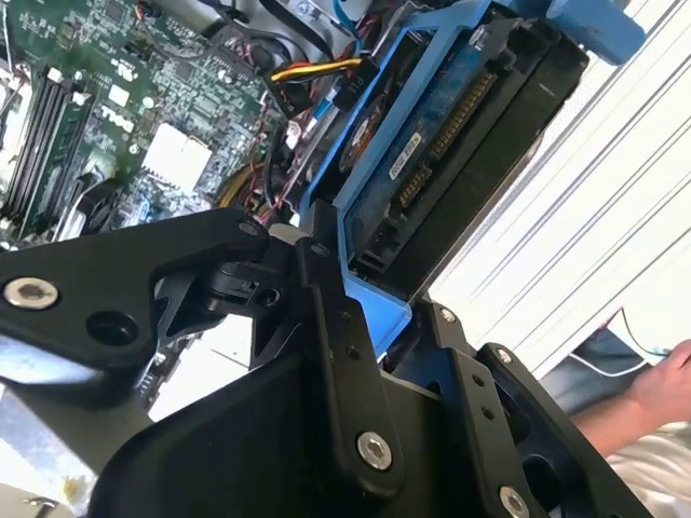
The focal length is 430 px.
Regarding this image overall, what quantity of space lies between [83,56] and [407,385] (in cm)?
36.2

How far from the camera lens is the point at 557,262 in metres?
0.424

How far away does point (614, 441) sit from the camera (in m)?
0.664

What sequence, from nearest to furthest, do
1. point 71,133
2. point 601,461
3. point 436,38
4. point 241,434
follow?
point 241,434 < point 601,461 < point 436,38 < point 71,133

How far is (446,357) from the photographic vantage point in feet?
0.325

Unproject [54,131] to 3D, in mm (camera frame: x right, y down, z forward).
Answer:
(-220, -97, 320)

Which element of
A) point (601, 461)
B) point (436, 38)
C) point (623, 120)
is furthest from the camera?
point (623, 120)

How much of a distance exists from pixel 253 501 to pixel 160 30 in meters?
0.349

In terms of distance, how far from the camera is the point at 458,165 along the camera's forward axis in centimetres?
11.6

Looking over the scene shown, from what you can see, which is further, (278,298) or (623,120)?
(623,120)

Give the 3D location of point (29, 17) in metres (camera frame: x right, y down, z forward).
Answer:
(-0.232, -0.177, 0.311)

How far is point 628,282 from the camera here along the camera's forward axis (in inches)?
17.18

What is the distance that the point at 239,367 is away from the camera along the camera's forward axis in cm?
27.0

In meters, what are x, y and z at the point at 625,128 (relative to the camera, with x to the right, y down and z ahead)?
(0.242, -0.112, 0.364)

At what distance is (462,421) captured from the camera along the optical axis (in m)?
0.080

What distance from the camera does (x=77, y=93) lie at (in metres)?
0.316

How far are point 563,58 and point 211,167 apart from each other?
304mm

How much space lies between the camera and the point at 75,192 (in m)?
0.368

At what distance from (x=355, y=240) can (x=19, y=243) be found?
39.4 cm

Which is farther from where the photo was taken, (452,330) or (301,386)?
(452,330)

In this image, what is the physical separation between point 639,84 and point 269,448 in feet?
1.373

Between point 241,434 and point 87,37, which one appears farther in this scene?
point 87,37
